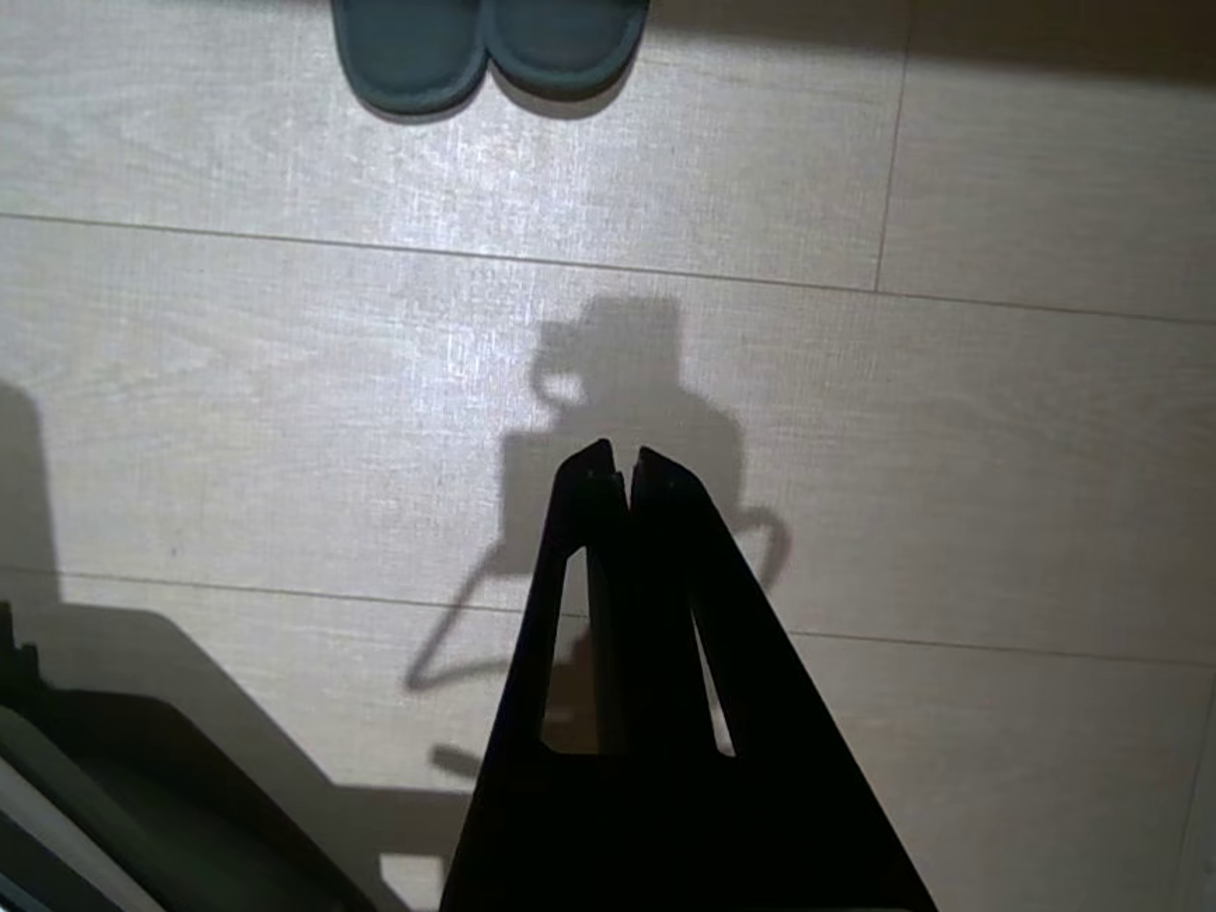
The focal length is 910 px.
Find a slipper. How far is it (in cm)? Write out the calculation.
Position in the image: (404, 79)
Edge pixels: (340, 57), (487, 57)
Size in pixels = 487 - 340 = 147 px
Actual size ~ 7.7 cm
Depth = focal length * actual size / size in pixels = 910 * 7.7 / 147 = 47.7 cm
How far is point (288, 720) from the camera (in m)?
0.534
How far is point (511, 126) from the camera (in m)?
0.487
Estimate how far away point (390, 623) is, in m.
0.526
